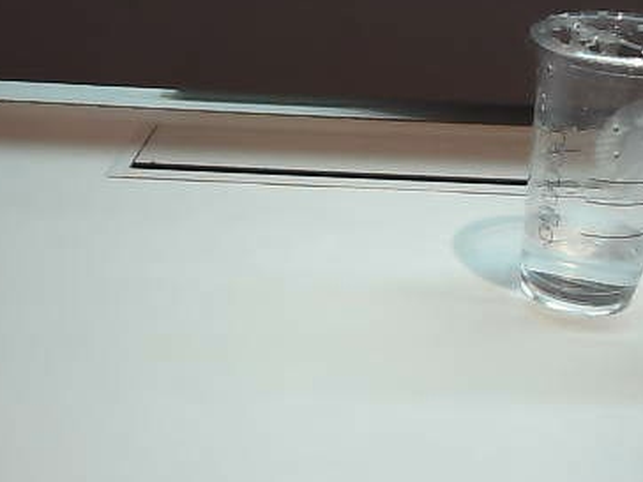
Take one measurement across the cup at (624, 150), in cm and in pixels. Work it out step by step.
Actual size ≈ 15.8 cm
Opposite edges: (617, 311), (631, 15)
Apparent size = √((631 − 617)² + (311 − 15)²) = 296 px
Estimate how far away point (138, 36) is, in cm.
67.1
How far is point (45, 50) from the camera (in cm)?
68.0
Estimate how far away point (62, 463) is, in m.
0.33
